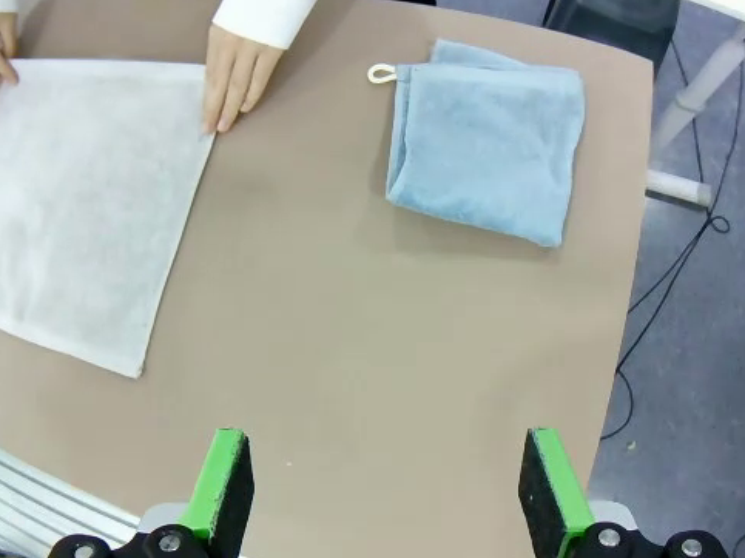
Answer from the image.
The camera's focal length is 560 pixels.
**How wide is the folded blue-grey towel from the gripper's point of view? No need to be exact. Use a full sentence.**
From the image, the width of the folded blue-grey towel is estimated at 18 cm.

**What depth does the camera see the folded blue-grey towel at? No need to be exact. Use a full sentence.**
In camera coordinates, the folded blue-grey towel has a depth of 50 cm.

